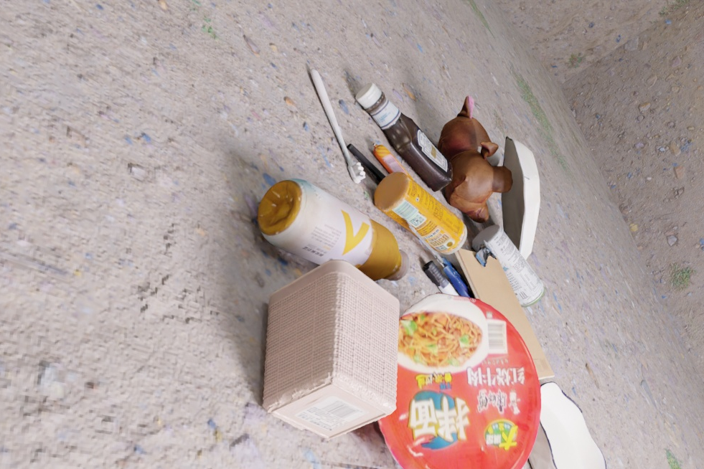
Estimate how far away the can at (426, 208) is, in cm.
89.9
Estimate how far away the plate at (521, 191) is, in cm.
114.4
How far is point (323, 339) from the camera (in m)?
0.50
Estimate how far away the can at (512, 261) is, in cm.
111.4
